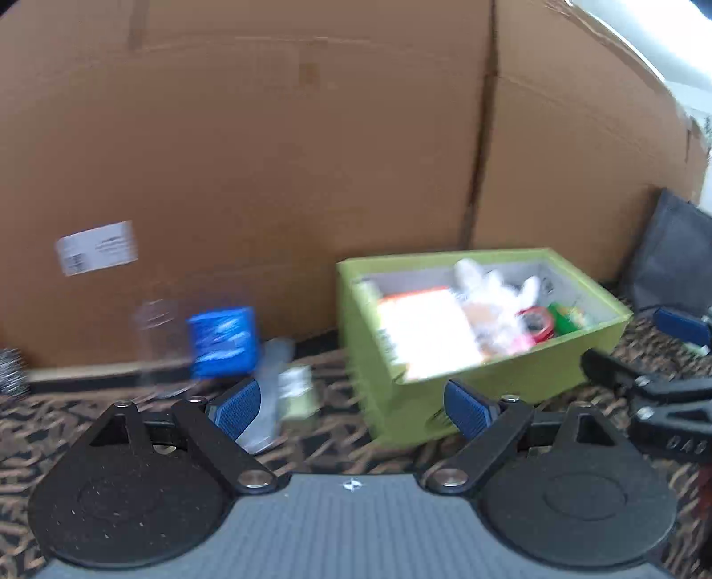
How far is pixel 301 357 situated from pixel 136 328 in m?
0.183

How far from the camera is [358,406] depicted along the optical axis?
28.9cm

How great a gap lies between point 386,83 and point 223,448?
0.996 ft

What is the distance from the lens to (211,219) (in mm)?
272

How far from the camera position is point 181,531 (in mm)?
39

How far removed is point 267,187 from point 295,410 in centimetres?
19.2

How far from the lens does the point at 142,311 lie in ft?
0.946

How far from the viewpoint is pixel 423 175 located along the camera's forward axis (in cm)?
31.7

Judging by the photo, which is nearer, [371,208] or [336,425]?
[336,425]

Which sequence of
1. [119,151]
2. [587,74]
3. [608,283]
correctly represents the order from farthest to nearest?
[608,283] → [587,74] → [119,151]

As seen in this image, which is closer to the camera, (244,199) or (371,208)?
(244,199)

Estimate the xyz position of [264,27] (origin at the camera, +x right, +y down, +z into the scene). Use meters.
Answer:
(-0.071, -0.225, 0.195)

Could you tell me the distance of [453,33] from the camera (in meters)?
0.236

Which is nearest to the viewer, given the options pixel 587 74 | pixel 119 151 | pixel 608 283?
pixel 119 151

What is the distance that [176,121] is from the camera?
0.709ft

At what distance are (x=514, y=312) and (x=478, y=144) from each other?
7.39 inches

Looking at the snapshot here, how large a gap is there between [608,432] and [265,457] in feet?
0.773

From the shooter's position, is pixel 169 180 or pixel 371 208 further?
pixel 371 208

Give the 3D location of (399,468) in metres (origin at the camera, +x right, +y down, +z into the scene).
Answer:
(0.038, 0.130, 0.233)

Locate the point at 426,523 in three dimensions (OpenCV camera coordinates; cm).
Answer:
(1.3, 3.8, 4.6)

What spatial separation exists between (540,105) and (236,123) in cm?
33.5

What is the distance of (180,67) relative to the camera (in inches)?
7.55

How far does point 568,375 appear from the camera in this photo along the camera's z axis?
27.7cm
